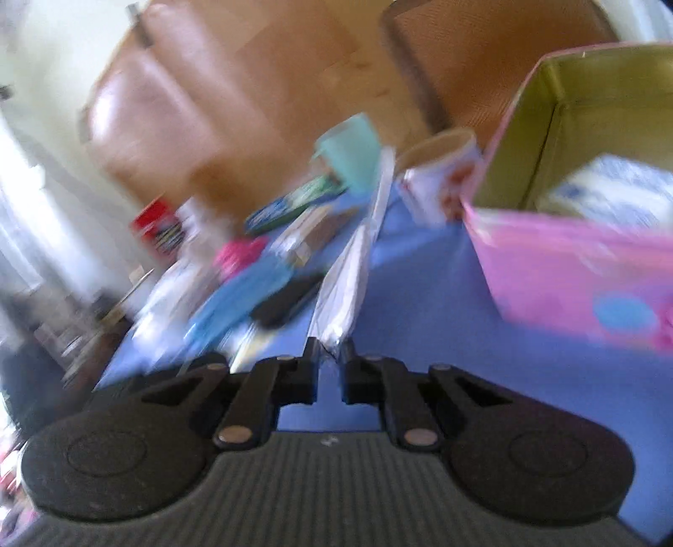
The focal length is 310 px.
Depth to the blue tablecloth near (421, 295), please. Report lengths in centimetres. Maybe 20.1 cm.
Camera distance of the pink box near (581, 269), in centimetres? I'd say 8.9 cm.
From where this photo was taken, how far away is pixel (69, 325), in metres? About 0.855 m from the camera.
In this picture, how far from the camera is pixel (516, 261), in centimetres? 11.5 cm or so.
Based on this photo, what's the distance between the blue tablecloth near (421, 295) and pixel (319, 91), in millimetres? Close to 407 mm.
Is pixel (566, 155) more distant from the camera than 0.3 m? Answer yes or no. No
